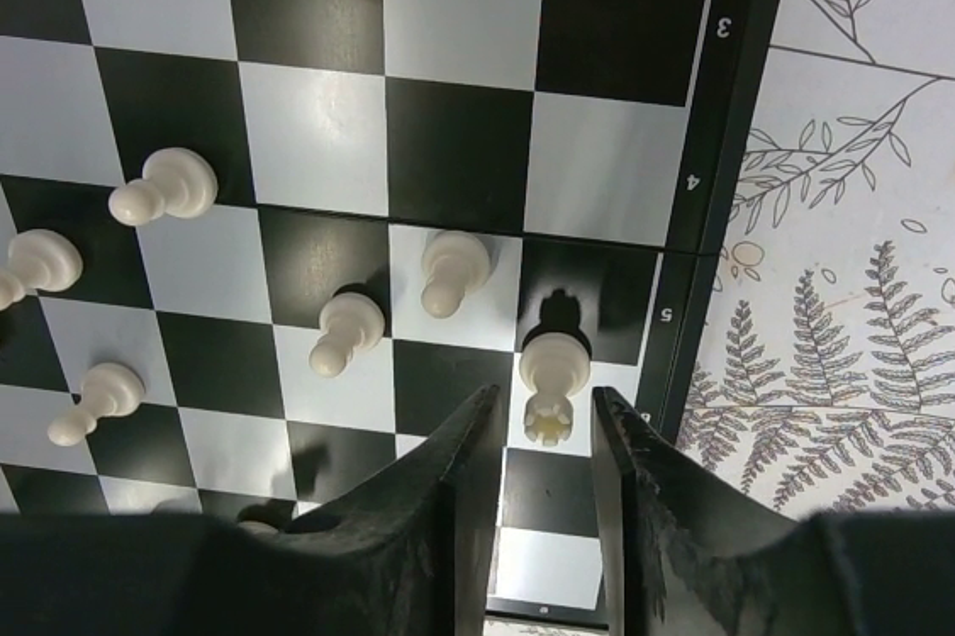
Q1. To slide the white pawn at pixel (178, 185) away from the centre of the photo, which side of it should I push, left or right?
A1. right

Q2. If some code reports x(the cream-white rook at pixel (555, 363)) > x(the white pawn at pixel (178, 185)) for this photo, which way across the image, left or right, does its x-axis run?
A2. right

